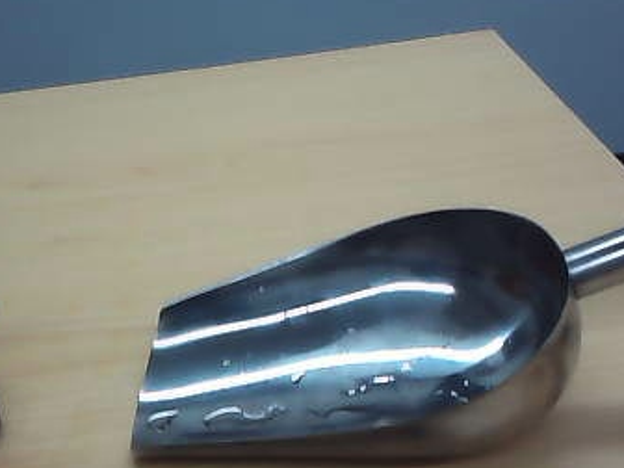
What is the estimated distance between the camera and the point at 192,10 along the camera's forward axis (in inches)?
68.66

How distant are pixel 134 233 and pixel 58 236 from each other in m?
0.044

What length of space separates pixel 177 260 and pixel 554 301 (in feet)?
0.672

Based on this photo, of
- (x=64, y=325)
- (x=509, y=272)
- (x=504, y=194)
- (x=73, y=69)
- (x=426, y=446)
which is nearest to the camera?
(x=426, y=446)

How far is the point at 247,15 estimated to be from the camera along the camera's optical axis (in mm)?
1772

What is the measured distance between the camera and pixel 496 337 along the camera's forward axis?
318mm

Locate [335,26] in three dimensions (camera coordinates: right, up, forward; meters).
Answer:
(0.048, 0.440, 1.813)

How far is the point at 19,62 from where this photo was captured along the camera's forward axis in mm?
1728

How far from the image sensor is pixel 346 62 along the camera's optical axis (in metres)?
0.686

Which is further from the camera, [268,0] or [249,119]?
[268,0]

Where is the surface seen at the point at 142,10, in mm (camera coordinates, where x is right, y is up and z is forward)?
(-348, 458, 1724)

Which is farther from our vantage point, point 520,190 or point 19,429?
point 520,190

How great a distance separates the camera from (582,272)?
11.97 inches

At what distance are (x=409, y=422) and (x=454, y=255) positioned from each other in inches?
3.53

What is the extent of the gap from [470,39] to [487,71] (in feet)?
0.255

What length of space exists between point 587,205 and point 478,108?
0.147 meters

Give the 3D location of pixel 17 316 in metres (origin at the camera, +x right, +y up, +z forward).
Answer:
(-0.143, -0.040, 0.401)

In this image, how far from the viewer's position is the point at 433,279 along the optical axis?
343mm

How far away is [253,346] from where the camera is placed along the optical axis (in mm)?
335

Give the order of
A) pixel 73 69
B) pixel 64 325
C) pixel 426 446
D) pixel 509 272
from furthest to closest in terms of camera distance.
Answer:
pixel 73 69 → pixel 64 325 → pixel 509 272 → pixel 426 446

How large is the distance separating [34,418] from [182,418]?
0.228 feet

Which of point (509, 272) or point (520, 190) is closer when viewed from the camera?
point (509, 272)

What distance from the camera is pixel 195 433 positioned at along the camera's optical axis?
0.303 meters
